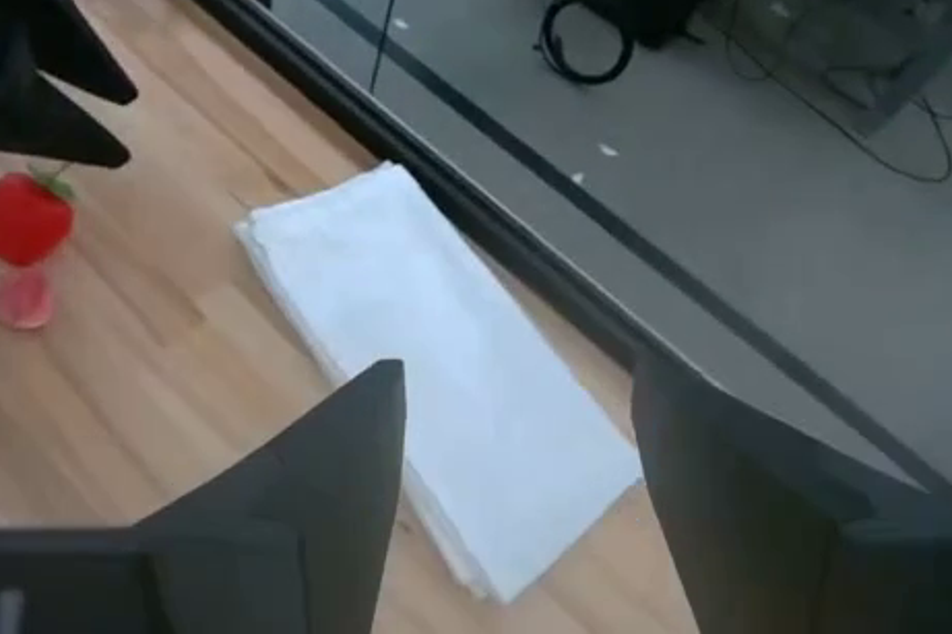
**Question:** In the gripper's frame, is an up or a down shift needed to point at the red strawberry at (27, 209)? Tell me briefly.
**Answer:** The gripper should go down.

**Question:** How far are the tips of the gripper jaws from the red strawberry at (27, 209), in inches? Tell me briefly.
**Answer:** 11.9in, roughly.

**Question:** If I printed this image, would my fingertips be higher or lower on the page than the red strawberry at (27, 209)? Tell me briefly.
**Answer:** In the image, the fingertips appear lower than the red strawberry at (27, 209).

